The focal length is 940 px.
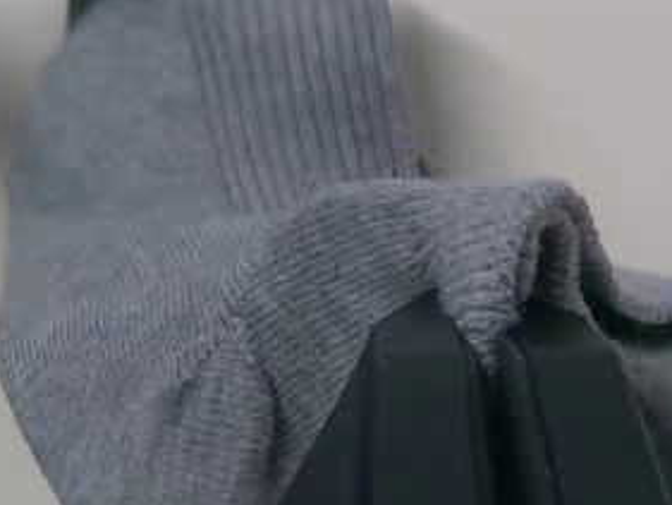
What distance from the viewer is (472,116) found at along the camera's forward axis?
224mm

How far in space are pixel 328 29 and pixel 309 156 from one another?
0.095ft

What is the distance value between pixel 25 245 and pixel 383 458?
0.518 feet

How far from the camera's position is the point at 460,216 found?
9.4cm

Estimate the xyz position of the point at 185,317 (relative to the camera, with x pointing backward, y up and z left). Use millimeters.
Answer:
(-143, -10, 22)

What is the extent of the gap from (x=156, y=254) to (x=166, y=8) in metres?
0.060

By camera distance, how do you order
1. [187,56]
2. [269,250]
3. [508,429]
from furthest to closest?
[187,56] > [269,250] > [508,429]

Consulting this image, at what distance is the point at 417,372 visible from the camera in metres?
0.073

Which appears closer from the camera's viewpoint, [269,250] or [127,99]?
[269,250]

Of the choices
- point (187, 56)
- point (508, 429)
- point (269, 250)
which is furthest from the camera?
point (187, 56)

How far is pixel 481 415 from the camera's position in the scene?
71mm

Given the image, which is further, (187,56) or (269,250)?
(187,56)

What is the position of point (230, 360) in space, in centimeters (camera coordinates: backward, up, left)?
(-11.7, -1.3, 1.3)

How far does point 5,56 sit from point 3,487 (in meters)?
0.142

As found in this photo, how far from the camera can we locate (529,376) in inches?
2.86

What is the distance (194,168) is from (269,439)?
0.302 ft

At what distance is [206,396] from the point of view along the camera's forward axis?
0.390ft

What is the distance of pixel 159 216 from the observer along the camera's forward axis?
0.626 ft

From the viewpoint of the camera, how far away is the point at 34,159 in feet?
0.700

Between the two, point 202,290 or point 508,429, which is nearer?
point 508,429

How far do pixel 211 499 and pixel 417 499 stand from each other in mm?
56

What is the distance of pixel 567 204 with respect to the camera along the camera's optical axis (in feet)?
0.314

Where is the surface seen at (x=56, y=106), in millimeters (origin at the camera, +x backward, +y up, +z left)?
(-213, 33, 63)
